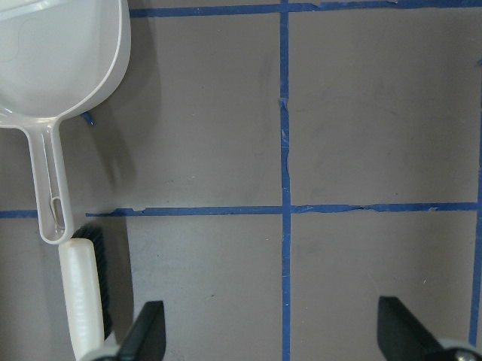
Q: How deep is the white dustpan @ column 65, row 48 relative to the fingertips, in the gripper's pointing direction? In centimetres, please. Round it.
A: 28 cm
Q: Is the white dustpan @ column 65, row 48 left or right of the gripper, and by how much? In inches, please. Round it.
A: left 9 in
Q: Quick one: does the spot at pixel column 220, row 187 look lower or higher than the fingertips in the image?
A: higher
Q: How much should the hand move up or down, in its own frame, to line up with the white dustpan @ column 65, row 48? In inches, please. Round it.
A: up 7 in
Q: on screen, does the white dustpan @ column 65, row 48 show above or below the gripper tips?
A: above
